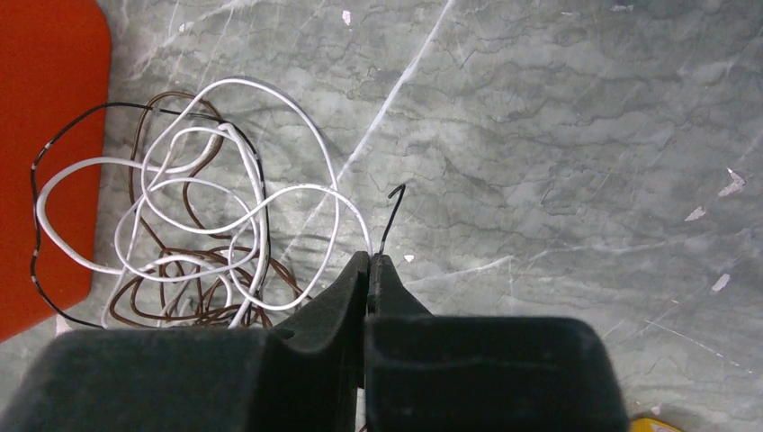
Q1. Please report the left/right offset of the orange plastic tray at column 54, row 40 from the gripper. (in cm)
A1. 13.5 centimetres to the left

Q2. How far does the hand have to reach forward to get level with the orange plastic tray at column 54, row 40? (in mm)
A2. 77 millimetres

